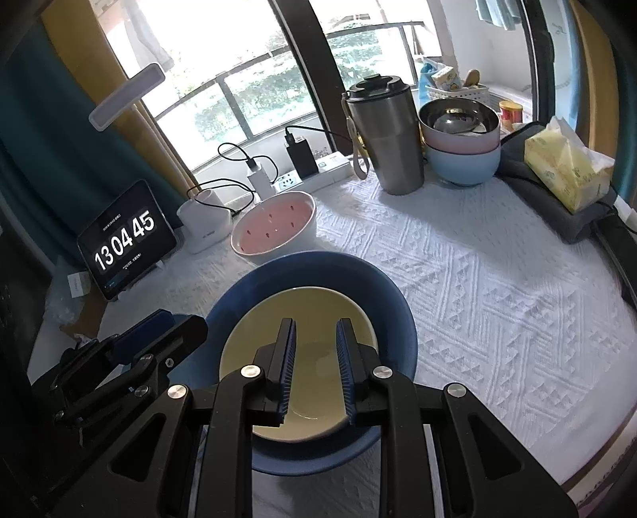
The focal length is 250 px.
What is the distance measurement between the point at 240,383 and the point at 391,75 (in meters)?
0.36

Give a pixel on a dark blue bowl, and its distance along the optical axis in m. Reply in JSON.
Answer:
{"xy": [311, 275], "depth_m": 0.200}

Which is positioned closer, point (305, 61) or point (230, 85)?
point (305, 61)

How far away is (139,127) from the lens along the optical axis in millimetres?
324

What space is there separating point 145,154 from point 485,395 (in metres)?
0.61

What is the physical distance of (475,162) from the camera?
0.789 feet

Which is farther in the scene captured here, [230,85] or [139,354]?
[230,85]

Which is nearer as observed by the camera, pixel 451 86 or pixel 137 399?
pixel 137 399

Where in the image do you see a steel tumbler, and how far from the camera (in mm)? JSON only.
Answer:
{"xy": [384, 136], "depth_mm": 271}

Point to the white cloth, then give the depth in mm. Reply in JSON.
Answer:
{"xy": [498, 303], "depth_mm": 183}

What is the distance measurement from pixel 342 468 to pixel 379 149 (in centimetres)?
35.3

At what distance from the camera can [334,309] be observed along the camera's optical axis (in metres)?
0.18

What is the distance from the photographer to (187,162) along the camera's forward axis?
1.76 m

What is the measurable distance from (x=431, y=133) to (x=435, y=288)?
7.50 inches

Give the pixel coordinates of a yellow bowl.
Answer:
[255, 343]

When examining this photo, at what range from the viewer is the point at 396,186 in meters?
0.33

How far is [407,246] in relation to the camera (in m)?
0.27

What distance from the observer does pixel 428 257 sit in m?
0.25

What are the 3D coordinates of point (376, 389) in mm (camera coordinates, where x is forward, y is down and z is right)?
(73, 44, 21)

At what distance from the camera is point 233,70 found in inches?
52.78

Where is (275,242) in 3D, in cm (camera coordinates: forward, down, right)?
(35.7, -2.6, -5.9)
